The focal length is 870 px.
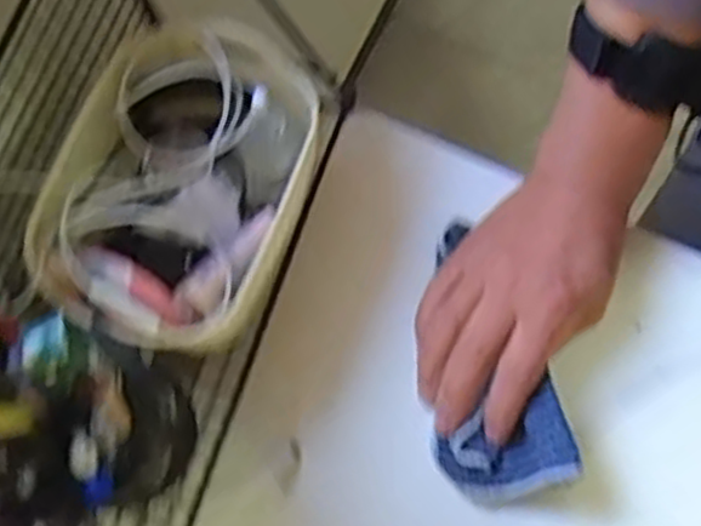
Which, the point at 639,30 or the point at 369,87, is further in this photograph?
the point at 369,87

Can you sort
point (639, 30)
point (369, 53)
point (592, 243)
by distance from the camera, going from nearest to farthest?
point (639, 30) → point (592, 243) → point (369, 53)

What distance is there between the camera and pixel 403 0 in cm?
139.7

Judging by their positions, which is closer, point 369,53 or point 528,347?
point 528,347

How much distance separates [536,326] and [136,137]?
0.236 m

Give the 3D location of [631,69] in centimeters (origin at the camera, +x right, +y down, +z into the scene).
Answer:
(13.1, -9.0, 40.9)

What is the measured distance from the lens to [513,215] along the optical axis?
1.534 ft

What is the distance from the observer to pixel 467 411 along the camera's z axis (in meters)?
0.451

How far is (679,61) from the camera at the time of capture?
409 millimetres

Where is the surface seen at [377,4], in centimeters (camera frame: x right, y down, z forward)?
(4.0, -38.2, 128.7)

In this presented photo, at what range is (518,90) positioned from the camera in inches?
53.27

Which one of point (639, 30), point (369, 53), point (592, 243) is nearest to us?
point (639, 30)

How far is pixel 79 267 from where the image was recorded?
1.284ft

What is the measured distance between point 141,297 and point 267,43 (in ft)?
0.459

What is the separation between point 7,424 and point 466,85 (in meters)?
1.124

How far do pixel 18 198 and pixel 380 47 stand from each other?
3.500ft

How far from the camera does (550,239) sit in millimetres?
444

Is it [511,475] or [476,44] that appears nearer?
[511,475]

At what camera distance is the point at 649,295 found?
48.9cm

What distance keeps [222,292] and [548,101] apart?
1.025 meters

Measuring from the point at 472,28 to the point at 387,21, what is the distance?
13.6 centimetres

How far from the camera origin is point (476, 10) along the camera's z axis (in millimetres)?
1400

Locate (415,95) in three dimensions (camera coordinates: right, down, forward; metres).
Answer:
(0.102, -0.265, 1.375)
